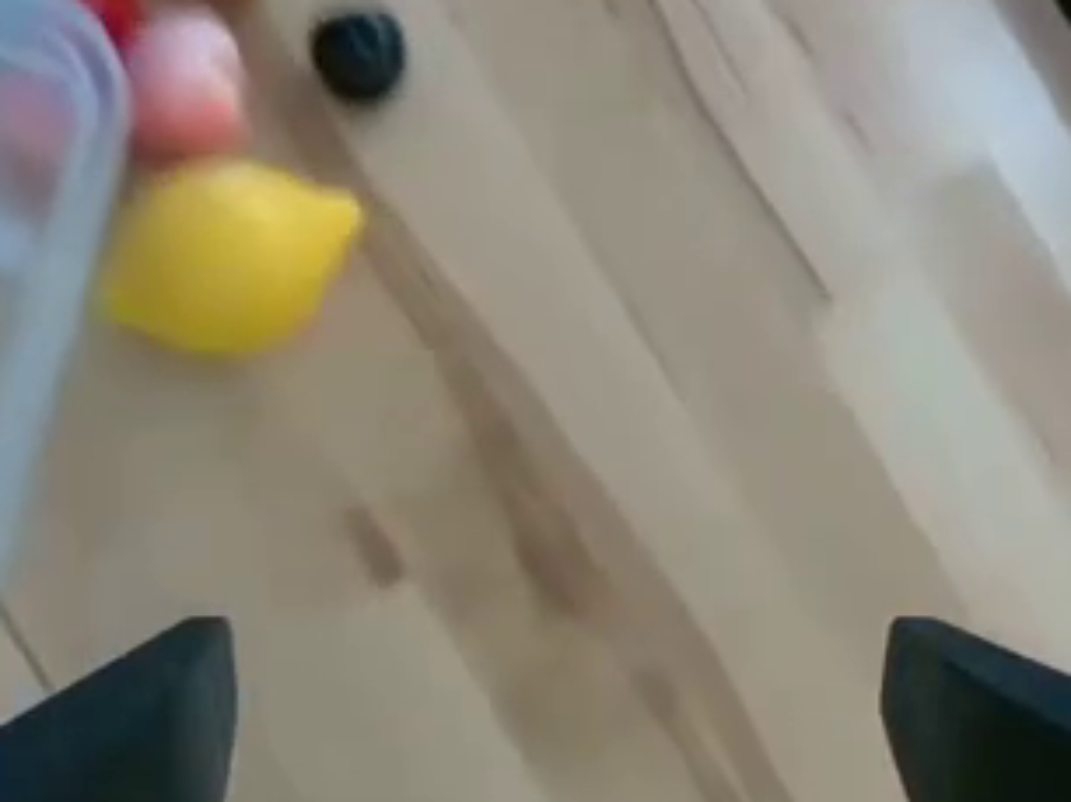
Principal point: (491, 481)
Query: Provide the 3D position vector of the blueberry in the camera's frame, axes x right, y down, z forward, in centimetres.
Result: (-3.2, -10.4, 28.3)
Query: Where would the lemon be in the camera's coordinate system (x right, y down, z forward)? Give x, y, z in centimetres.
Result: (-5.7, -4.8, 25.3)
